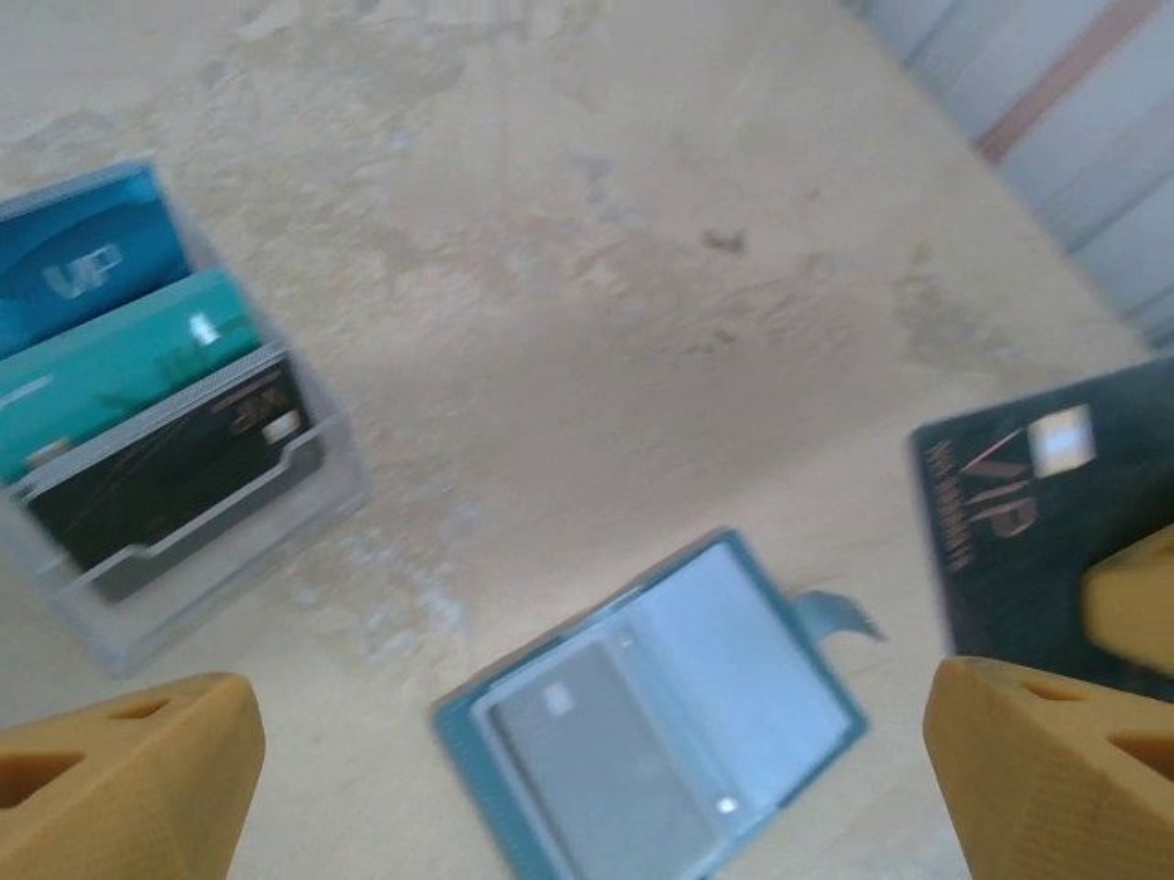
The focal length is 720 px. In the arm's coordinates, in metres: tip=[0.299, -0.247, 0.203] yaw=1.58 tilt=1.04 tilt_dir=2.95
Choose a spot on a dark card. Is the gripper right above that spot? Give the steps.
Dark card: pixel (1044, 523)
Going straight down, the gripper lands at: (403, 802)
Error right in the picture ≈ 0.088 m
Error up in the picture ≈ 0.036 m
Picture right, in the arm's axes = (cos(yaw), sin(yaw)) = (cos(1.58), sin(1.58)) = (-0.009, 1.000)
Picture up, in the arm's axes = (-sin(yaw), cos(yaw)) = (-1.000, -0.009)
Move = error right · picture right + error up · picture up = 0.088 · (-0.009, 1.000) + 0.036 · (-1.000, -0.009) = (-0.037, 0.088) m
Goal = tip + move = (0.299, -0.247) + (-0.037, 0.088) = (0.262, -0.159) m
Distance to move = √((-0.037)² + 0.088²) = 0.095 m
Lined up (within 0.02 m)? 0.095 ≥ 0.02, so no
